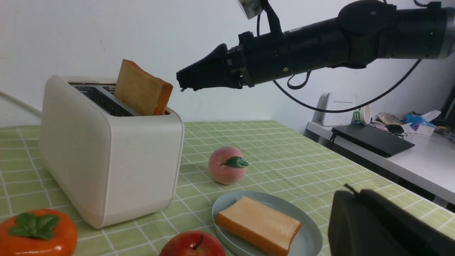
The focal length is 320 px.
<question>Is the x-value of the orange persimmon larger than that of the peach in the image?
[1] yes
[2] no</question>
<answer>2</answer>
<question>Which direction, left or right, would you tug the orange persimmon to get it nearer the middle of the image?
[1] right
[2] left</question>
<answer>1</answer>
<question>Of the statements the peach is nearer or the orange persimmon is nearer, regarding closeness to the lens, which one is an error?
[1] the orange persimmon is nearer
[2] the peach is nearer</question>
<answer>2</answer>
